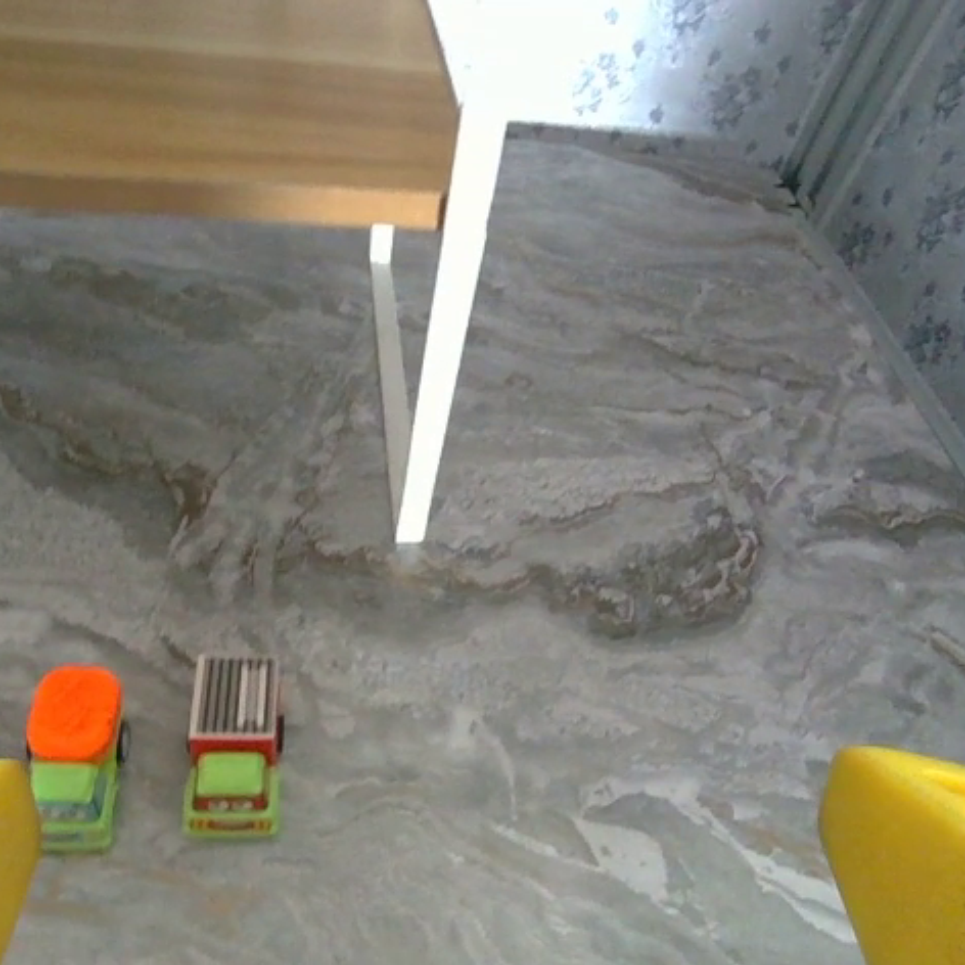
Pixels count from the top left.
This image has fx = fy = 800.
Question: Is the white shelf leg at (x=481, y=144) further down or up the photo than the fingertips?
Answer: Up

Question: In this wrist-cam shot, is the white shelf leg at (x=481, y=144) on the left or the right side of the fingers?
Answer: Right

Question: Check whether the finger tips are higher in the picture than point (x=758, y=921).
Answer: Yes

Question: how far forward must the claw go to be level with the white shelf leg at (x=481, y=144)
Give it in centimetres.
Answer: Around 16.2cm

